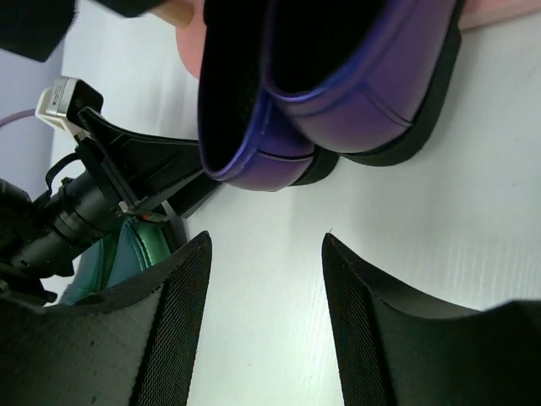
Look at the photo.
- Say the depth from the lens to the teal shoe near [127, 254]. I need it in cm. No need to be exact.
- approx. 36cm
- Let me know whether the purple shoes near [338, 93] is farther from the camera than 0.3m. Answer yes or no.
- no
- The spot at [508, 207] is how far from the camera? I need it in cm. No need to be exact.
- approx. 19cm
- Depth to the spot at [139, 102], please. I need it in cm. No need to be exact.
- approx. 47cm
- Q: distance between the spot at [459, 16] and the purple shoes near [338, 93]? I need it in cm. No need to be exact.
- approx. 10cm
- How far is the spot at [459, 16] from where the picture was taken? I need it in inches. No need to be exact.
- approx. 7in
